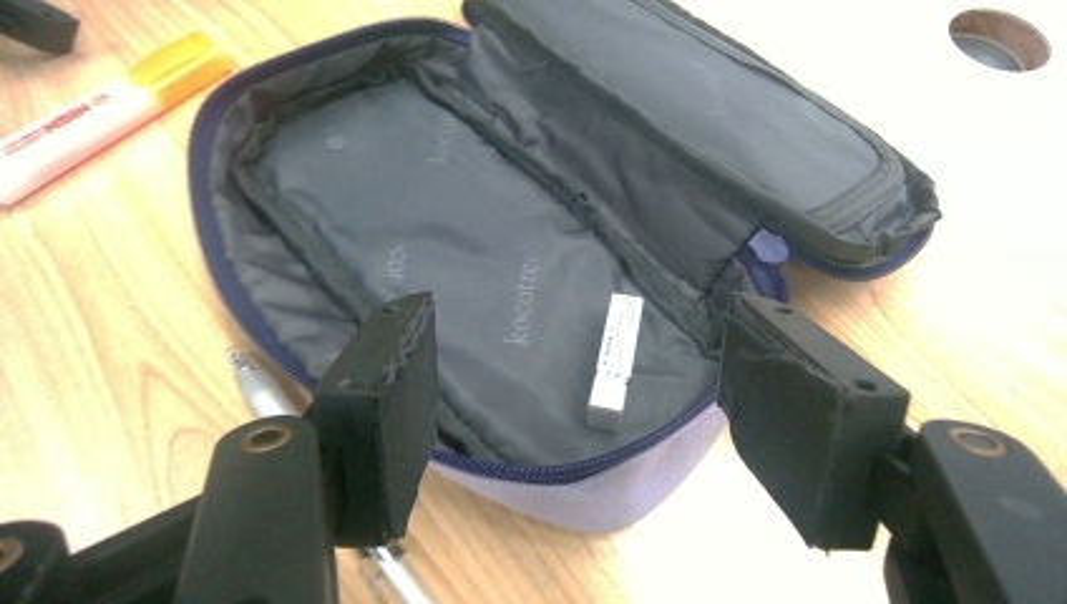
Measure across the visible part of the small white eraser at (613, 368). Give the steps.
Physical size ≈ 4.5 cm
Edges: (601, 428), (629, 295)
Size in the image = √((629 - 601)² + (428 - 295)²) = 136 px
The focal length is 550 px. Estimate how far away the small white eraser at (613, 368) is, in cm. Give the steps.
Depth = focal length × physical size / size in the image = 550 × 4.5 / 136 = 18.2 cm
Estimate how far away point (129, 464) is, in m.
0.184
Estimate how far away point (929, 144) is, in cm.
25.2
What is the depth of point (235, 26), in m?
0.285
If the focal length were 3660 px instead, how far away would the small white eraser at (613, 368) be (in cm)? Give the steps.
Depth = focal length × physical size / size in the image = 3660 × 4.5 / 136 = 121.1 cm
